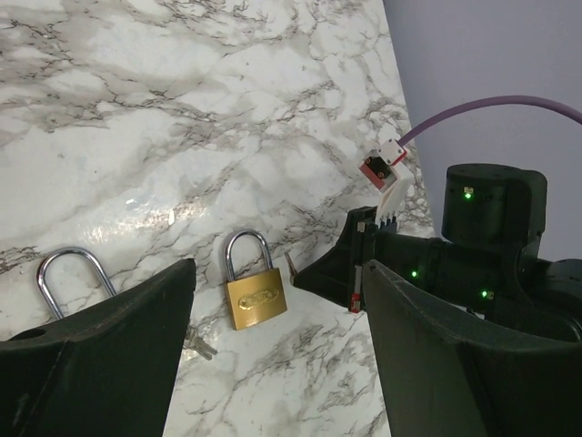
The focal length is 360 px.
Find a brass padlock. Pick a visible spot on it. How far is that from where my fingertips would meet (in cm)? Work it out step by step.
Where the fingertips would meet: pixel (278, 267), depth ≈ 14.9 cm
Brass padlock: pixel (255, 298), depth ≈ 37.6 cm
Ahead = object depth − fingertip depth = 37.6 − 14.9 = 22.7 cm
Right of the fingertips ≈ -3.3 cm
Down from the fingertips ≈ 6.1 cm
Straight-line distance = √(ahead² + right² + down²) = √(22.7² + (-3.3)² + 6.1²) = 23.7 cm
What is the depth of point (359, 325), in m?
0.491
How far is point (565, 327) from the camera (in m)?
0.232
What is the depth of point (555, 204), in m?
0.522
